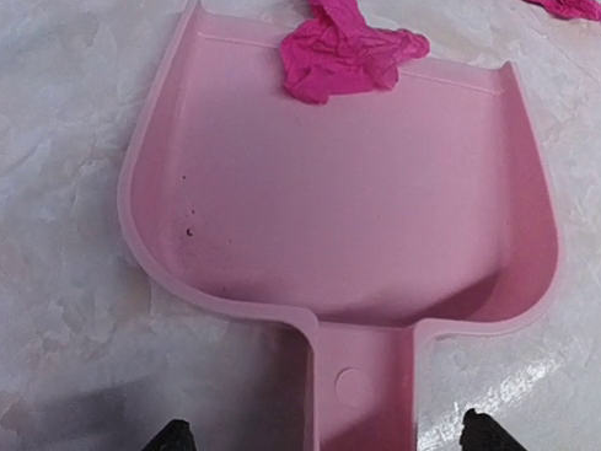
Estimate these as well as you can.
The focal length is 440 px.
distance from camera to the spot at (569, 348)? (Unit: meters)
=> 0.14 m
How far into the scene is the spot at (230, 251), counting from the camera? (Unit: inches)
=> 5 in
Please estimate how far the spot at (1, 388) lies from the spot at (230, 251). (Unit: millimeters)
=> 93 mm
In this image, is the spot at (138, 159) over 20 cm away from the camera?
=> No
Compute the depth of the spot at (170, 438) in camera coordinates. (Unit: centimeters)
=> 8 cm
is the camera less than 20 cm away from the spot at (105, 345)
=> Yes
